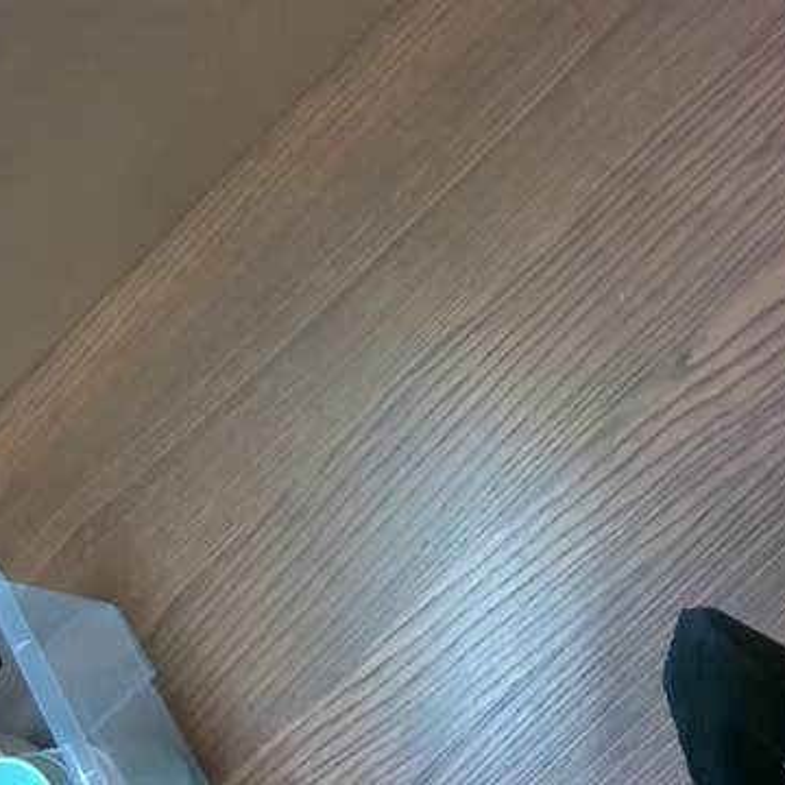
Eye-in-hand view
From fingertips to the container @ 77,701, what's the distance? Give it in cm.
35.0cm

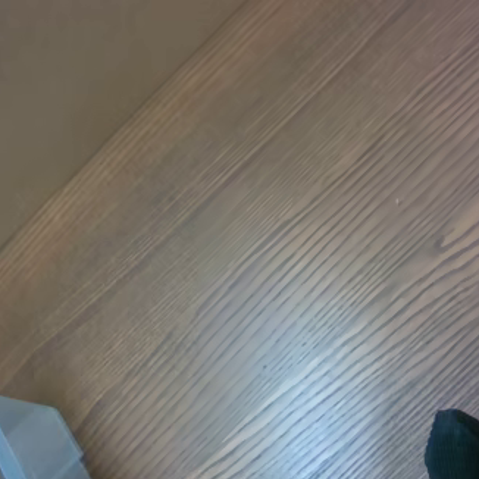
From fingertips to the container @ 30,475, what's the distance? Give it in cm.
34.6cm

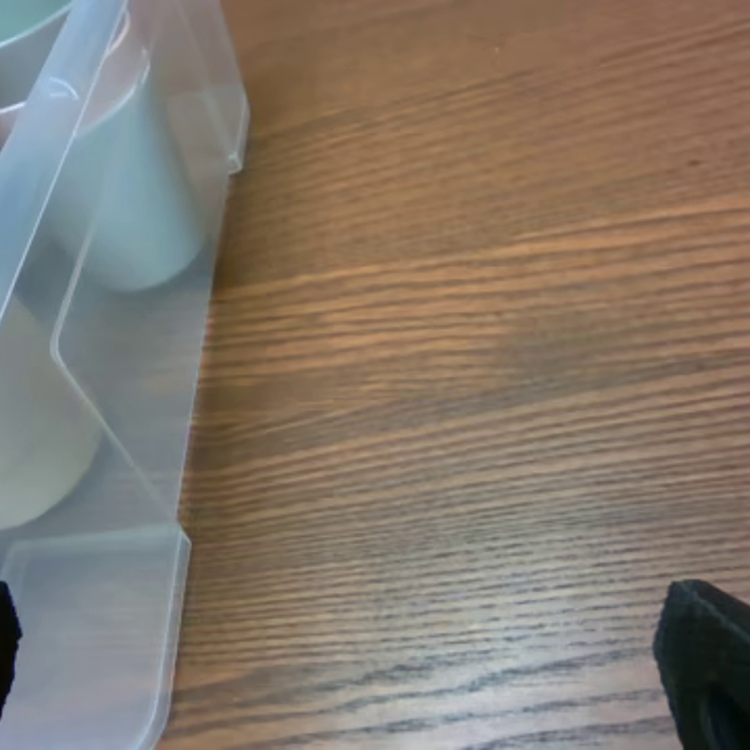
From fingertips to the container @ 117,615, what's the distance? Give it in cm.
13.3cm

